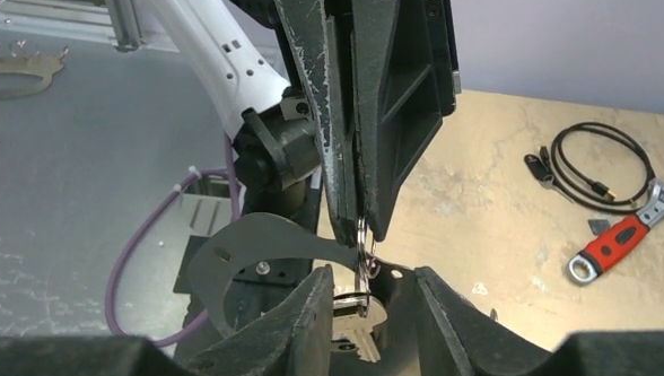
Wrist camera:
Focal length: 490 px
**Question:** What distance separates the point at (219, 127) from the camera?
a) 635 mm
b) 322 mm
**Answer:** a)

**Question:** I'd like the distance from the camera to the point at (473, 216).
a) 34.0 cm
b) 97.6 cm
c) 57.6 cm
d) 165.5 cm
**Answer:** c)

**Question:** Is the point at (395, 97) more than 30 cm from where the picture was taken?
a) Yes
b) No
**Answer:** b)

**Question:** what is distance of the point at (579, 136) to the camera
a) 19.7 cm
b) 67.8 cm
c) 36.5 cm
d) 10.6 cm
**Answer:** b)

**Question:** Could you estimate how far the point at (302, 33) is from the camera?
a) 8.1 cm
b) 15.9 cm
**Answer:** b)

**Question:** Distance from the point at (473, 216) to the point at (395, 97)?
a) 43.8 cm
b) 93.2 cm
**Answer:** a)

